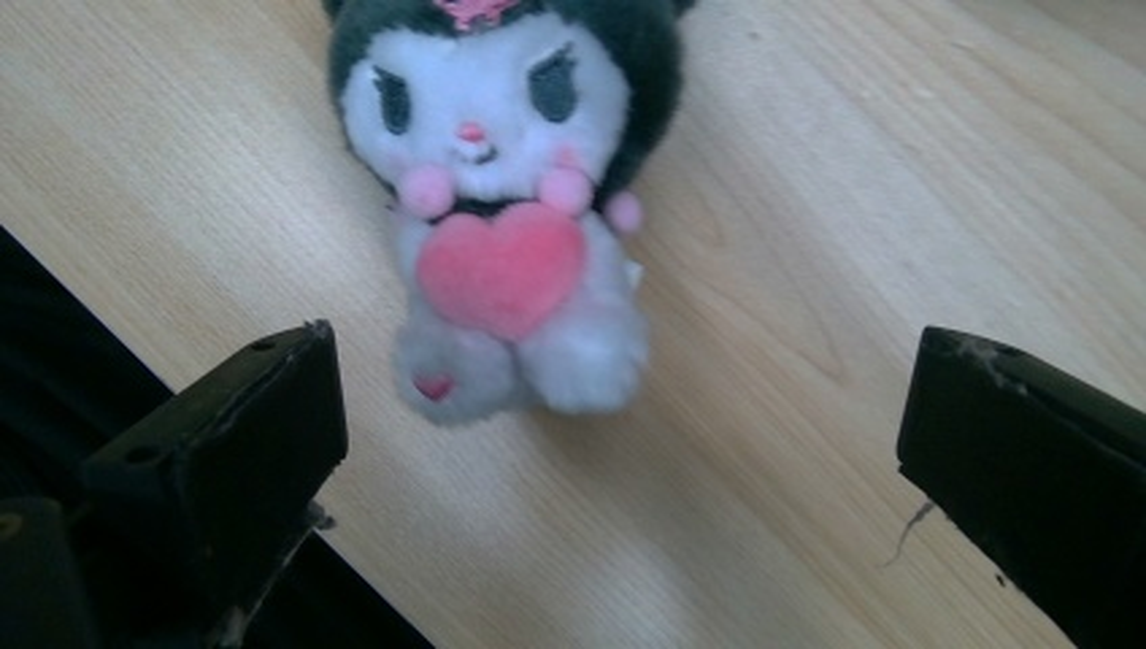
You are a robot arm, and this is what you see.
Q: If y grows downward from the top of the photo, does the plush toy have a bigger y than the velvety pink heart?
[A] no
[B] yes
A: A
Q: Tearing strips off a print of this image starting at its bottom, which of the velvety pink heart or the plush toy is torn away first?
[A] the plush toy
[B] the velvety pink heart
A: B
